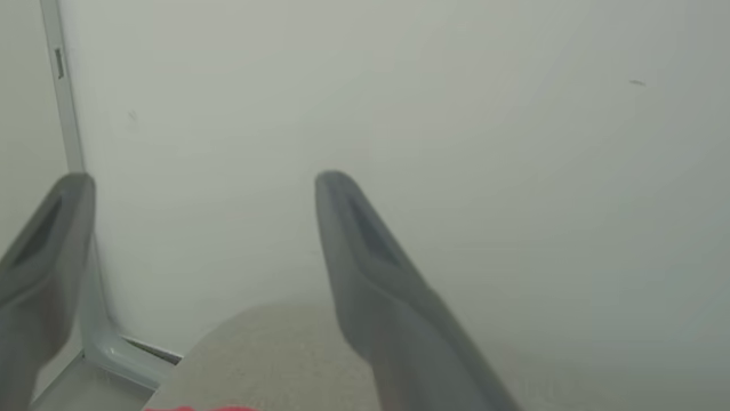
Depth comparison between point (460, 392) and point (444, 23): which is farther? point (444, 23)
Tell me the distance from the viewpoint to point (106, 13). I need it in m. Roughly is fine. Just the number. 0.63
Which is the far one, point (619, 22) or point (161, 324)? point (161, 324)
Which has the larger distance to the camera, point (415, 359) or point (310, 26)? point (310, 26)
